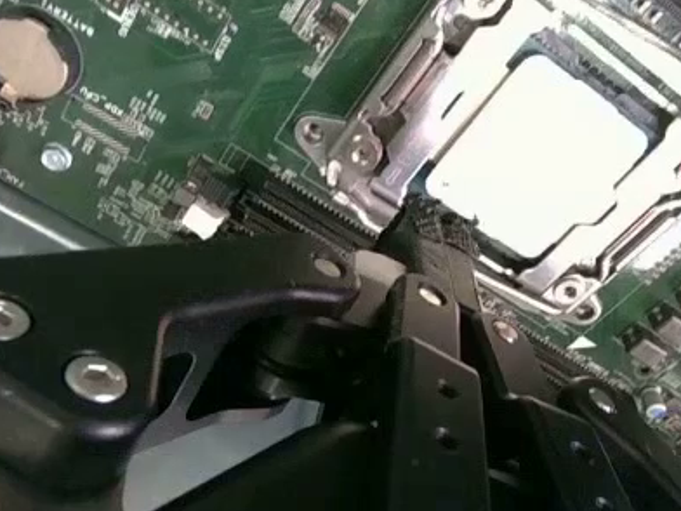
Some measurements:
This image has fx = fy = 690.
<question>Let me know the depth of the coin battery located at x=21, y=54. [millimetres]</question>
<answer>Relative to the camera, the coin battery located at x=21, y=54 sits at a depth of 167 millimetres.</answer>
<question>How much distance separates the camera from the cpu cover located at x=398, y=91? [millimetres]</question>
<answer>In this image, the depth of the cpu cover located at x=398, y=91 is roughly 161 millimetres.</answer>
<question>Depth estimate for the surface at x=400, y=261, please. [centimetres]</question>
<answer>In camera coordinates, the surface at x=400, y=261 has a depth of 14.1 centimetres.</answer>
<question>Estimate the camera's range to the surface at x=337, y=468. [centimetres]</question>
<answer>The camera sees the surface at x=337, y=468 at a depth of 7.9 centimetres.</answer>
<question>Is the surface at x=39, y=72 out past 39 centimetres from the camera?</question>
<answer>No</answer>
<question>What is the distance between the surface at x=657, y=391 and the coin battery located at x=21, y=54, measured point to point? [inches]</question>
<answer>Taking depth into account, the surface at x=657, y=391 and the coin battery located at x=21, y=54 are 7.9 inches apart.</answer>
